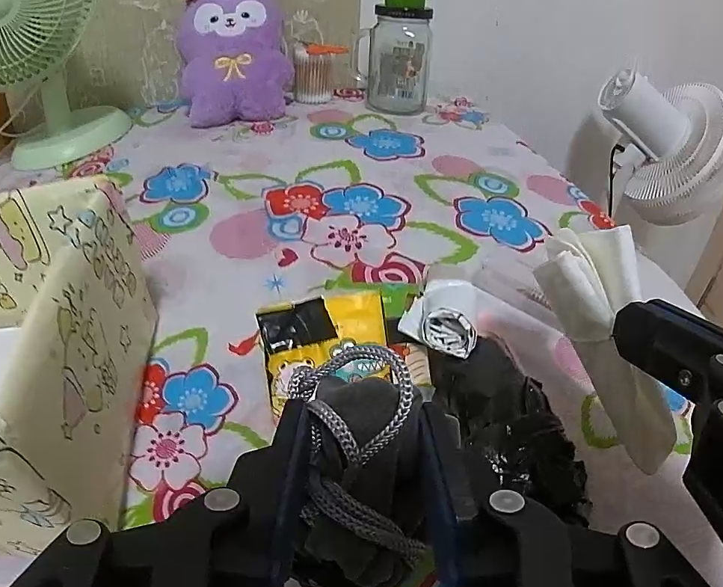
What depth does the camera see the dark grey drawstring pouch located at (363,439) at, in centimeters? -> It's about 10.8 centimeters away.
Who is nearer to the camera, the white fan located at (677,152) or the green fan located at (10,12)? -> It's the green fan.
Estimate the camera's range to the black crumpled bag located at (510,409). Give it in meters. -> 0.177 meters, roughly.
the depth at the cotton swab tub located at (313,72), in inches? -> The depth is 21.6 inches.
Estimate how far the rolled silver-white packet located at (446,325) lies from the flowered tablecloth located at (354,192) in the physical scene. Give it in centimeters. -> Just about 20.5 centimeters.
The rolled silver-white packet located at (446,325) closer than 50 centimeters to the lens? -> Yes
